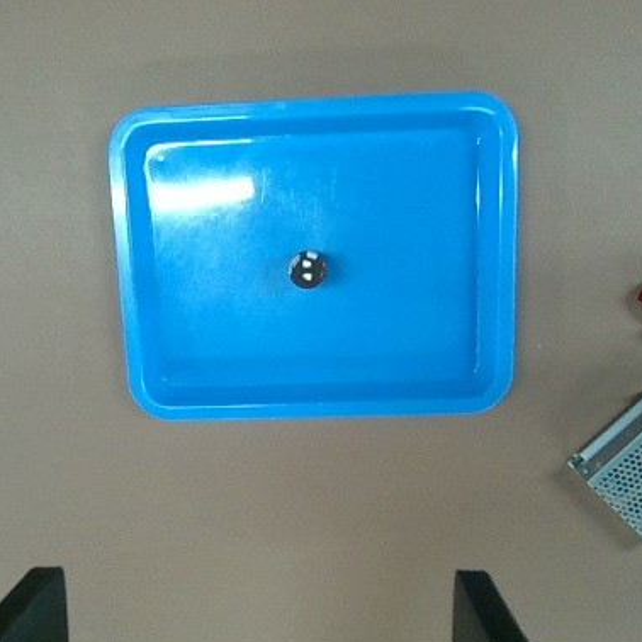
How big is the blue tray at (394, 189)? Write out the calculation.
Real span ≈ 33.3 cm
Edge pixels: (118, 265), (513, 250)
Span in pixels = √((513 − 118)² + (265 − 250)²) = 395 px
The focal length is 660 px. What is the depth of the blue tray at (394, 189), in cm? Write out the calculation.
Distance = focal length × real span ÷ span in pixels = 660 × 33.3 ÷ 395 = 55.6 cm
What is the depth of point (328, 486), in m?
0.620
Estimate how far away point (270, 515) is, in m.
0.628
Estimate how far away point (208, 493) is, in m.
0.626
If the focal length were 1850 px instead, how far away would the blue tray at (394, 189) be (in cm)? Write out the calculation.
Distance = focal length × real span ÷ span in pixels = 1850 × 33.3 ÷ 395 = 156.0 cm
